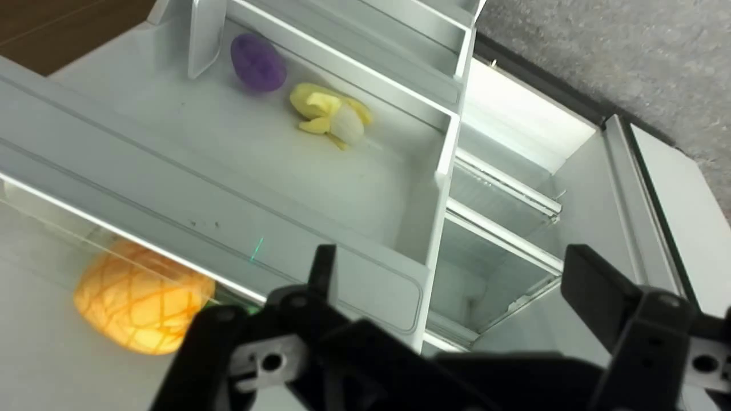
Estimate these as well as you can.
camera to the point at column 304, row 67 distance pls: Approx. 65cm.
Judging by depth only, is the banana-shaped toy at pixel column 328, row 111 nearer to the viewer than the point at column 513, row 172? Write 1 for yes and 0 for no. 1
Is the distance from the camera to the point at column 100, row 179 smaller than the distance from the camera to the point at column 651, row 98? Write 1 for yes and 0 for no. 1
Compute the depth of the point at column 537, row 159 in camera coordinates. Approx. 139cm.
